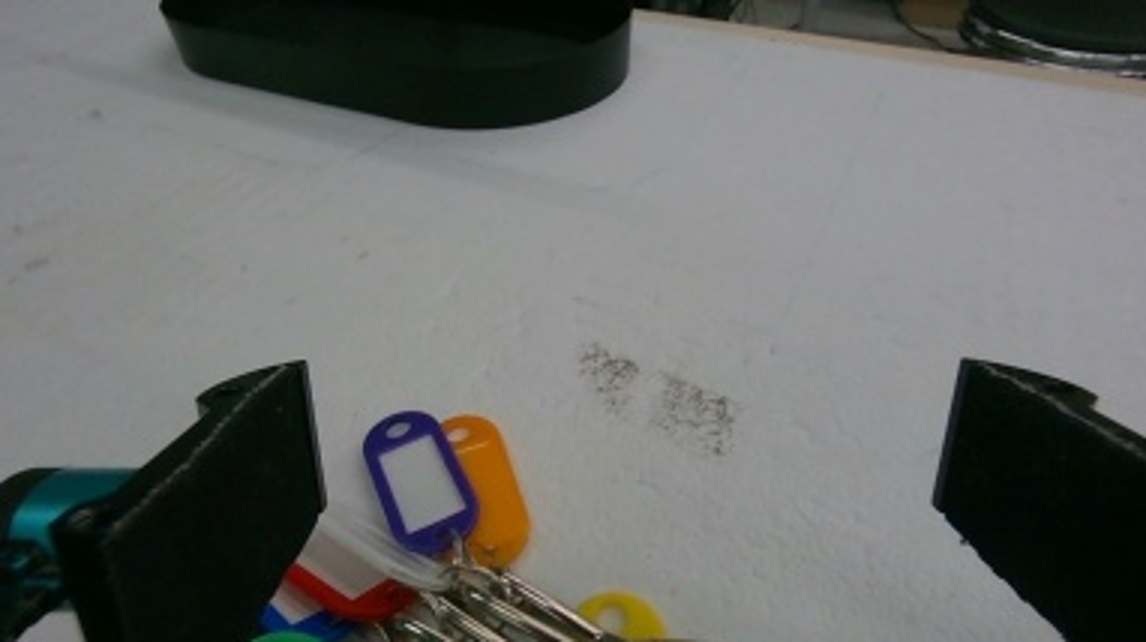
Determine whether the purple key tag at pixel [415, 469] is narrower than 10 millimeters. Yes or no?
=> no
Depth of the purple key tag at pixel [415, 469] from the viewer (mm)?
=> 169 millimeters
